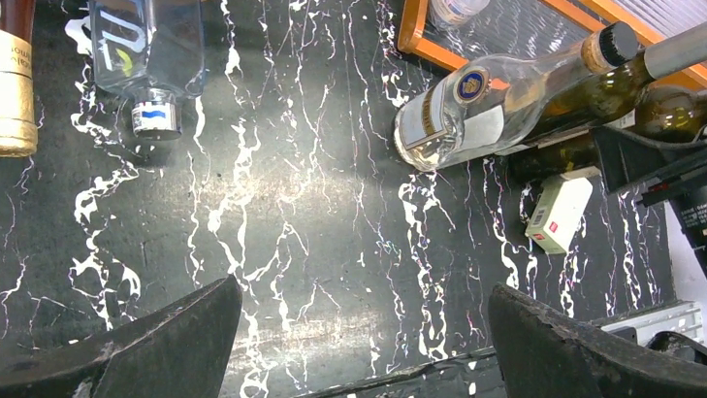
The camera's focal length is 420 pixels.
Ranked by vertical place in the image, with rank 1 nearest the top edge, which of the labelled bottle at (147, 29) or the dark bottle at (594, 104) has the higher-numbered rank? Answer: the dark bottle
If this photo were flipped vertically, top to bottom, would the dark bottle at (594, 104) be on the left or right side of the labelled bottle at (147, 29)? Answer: right
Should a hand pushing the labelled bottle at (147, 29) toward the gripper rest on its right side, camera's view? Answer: no
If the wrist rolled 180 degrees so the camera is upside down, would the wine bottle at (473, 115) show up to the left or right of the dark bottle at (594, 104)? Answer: right
